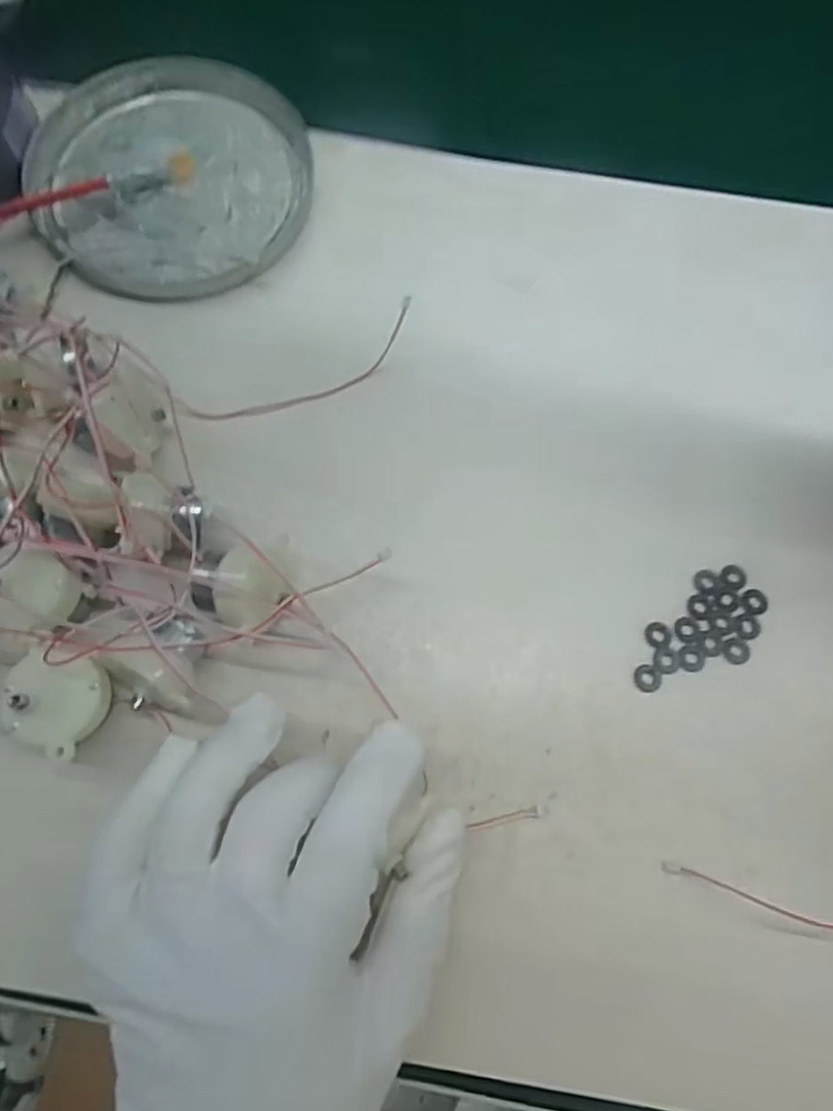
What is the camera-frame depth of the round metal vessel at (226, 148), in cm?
31.9
